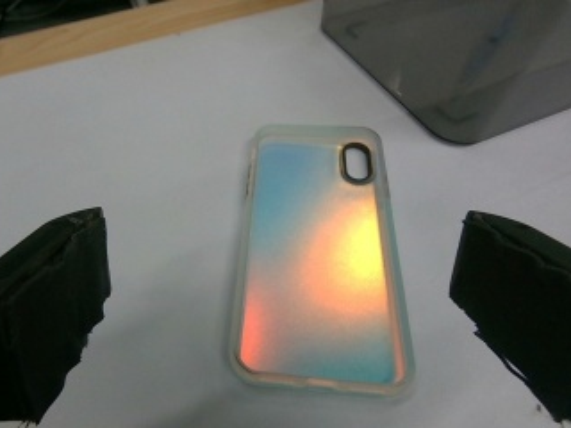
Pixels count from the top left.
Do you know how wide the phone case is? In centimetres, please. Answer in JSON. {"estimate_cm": 7.6}
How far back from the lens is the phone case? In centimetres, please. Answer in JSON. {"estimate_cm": 18.6}
